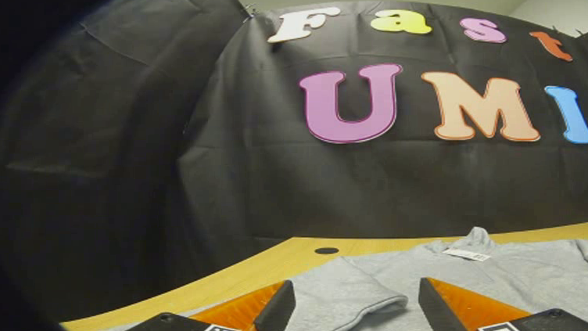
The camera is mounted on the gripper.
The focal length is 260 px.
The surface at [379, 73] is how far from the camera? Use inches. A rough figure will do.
Maybe 25 inches.

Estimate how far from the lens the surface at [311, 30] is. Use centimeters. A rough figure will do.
The surface at [311, 30] sits about 76 centimeters away.

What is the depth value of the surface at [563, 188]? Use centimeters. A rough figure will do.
That's 39 centimeters.

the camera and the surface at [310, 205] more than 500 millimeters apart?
yes

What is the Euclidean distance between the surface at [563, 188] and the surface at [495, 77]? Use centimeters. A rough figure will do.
Around 45 centimeters, point to point.

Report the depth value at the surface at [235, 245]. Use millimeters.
702 millimeters.

